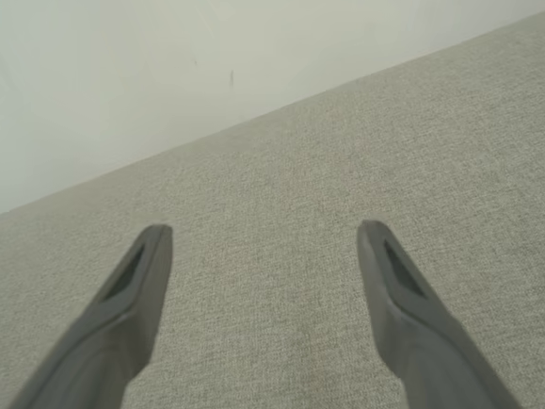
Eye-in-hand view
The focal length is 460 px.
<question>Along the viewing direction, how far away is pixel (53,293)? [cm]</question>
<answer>31.3 centimeters</answer>
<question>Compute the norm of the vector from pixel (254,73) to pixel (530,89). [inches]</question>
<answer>14.8 inches</answer>
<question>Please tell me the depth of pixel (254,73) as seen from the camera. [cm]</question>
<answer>60.3 centimeters</answer>
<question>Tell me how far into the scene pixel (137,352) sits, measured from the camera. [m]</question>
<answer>0.086 meters</answer>
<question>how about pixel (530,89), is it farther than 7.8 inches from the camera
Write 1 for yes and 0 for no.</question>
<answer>1</answer>
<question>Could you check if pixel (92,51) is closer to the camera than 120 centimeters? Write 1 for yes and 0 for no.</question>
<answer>1</answer>
